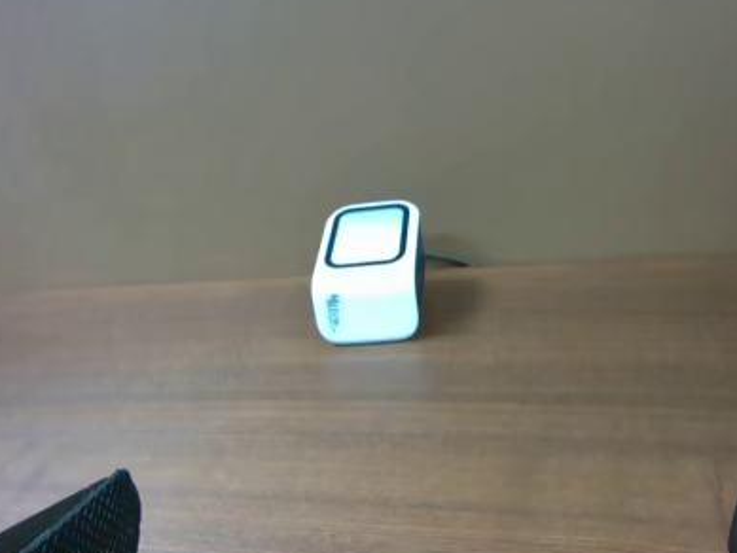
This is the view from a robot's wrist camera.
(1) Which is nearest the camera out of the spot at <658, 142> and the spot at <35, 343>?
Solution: Should be the spot at <658, 142>.
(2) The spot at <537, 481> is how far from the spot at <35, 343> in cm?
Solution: I get 54.3 cm.
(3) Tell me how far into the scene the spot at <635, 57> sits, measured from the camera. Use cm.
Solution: 50.4 cm.
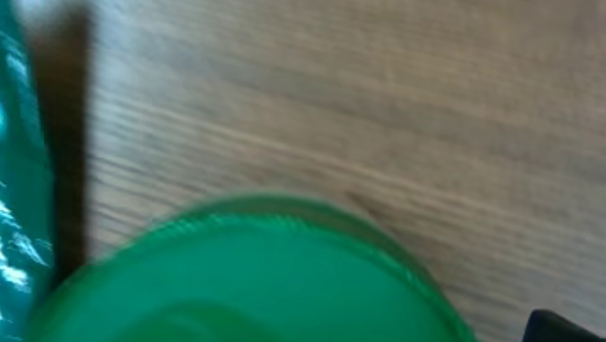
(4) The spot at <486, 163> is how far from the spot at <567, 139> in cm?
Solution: I get 2.2 cm.
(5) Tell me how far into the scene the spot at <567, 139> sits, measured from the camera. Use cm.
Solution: 15.1 cm.
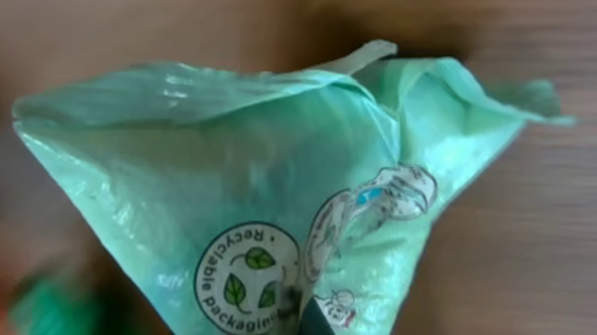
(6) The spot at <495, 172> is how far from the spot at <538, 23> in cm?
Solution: I get 3.4 cm.
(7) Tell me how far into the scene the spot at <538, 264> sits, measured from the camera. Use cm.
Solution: 11.7 cm.
